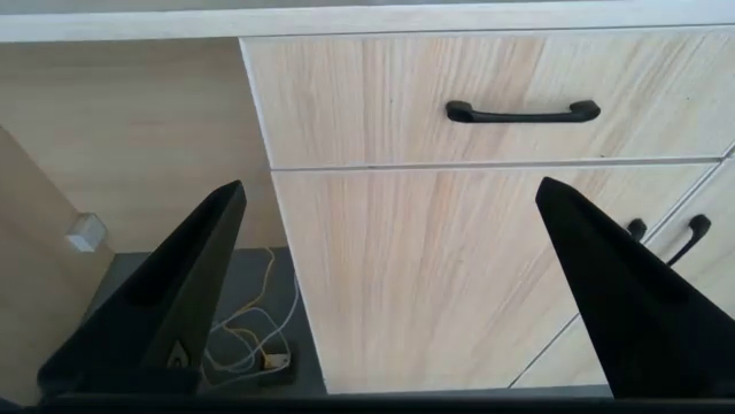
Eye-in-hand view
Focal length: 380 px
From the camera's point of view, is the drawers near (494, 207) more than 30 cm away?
yes
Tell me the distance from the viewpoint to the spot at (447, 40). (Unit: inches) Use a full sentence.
Measured from the camera, the spot at (447, 40) is 11.5 in away.
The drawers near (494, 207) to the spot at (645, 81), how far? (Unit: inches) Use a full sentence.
The drawers near (494, 207) and the spot at (645, 81) are 7.8 in apart.
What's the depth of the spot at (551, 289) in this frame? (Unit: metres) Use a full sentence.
Seen from the camera, the spot at (551, 289) lies at a depth of 0.635 m.
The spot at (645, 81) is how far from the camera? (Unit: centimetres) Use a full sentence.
From the lens, the spot at (645, 81) is about 35.1 cm away.
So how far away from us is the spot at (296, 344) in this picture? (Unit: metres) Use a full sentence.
The z-distance from the camera to the spot at (296, 344) is 1.075 m.
